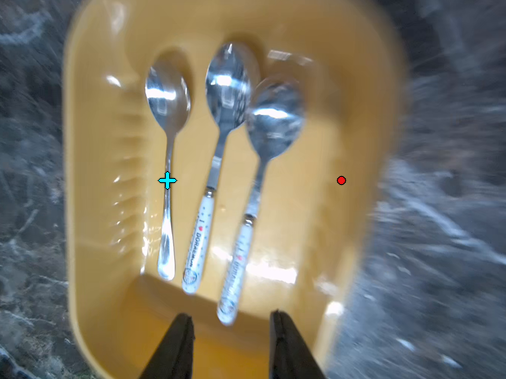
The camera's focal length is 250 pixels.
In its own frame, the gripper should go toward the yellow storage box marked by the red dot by 0.069 metres right and 0.015 metres up.
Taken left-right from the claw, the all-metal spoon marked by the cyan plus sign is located 0.050 metres left.
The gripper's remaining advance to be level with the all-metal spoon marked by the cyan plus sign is 0.116 metres.
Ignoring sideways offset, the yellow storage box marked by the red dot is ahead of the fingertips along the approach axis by 0.080 metres.
